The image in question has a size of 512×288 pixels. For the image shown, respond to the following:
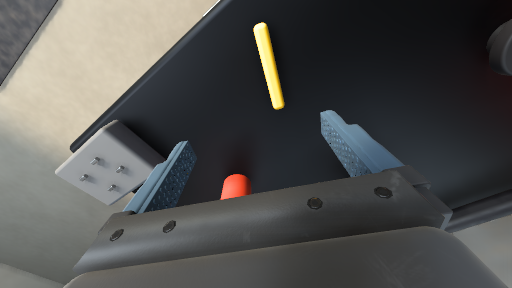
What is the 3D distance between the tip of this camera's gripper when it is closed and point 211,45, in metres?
0.23

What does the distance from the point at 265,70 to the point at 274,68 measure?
0.01m

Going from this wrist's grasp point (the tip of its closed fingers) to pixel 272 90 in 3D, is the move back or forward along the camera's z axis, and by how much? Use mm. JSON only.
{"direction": "forward", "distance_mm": 162}

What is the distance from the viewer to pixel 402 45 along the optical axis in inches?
11.80

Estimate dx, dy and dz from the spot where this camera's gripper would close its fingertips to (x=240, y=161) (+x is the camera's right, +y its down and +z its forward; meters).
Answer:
(-0.035, 0.047, 0.268)

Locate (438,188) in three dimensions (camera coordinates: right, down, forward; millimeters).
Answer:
(481, 117, 473)

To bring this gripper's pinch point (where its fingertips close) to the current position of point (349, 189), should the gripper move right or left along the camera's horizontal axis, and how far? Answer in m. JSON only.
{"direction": "right", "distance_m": 0.032}

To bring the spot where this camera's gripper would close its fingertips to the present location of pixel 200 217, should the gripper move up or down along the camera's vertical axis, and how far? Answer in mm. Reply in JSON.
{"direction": "down", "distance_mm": 32}

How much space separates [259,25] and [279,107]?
13.2 cm

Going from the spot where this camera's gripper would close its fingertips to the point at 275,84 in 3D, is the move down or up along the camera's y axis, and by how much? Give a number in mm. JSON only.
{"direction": "up", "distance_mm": 96}

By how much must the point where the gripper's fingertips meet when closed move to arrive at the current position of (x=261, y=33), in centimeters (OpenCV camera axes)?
(1.0, -16.0, 11.8)

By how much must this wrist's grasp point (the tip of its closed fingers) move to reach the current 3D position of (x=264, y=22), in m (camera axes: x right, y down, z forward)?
(0.015, -0.184, 0.129)

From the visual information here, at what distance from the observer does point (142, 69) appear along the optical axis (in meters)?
1.15

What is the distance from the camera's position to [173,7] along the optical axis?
988 millimetres

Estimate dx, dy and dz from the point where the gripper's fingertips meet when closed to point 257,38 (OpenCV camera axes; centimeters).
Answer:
(0.4, -15.6, 12.3)

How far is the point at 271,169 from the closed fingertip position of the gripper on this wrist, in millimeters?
292

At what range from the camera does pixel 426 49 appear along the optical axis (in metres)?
0.30

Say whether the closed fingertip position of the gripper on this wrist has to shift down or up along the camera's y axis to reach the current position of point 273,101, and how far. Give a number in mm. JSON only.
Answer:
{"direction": "up", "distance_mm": 71}

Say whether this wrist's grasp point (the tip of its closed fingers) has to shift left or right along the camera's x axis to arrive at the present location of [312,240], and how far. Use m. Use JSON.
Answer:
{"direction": "right", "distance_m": 0.017}
